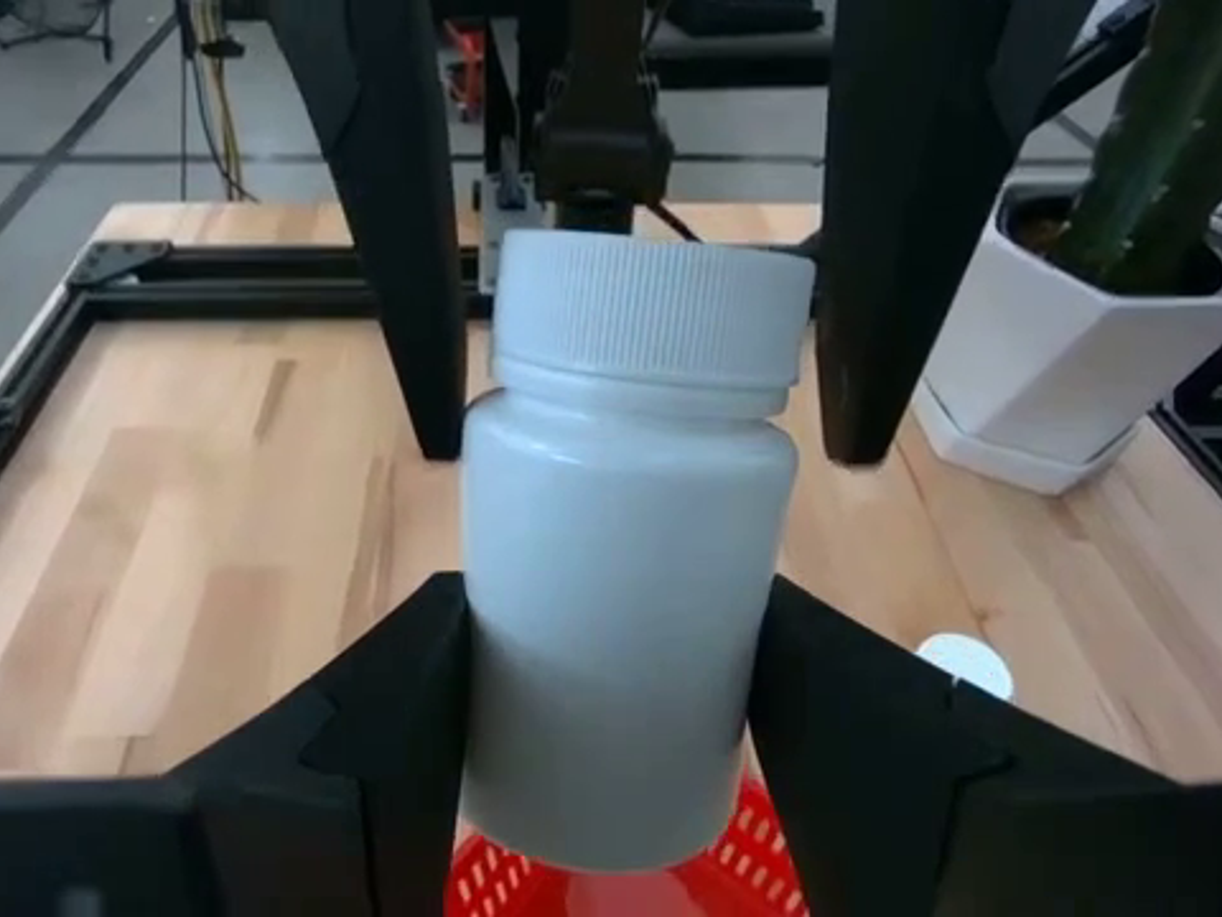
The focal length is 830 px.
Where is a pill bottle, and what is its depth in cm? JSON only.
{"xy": [630, 561], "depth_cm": 8.2}
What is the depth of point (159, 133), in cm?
291.9
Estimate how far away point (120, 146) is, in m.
2.828
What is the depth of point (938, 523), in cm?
46.8
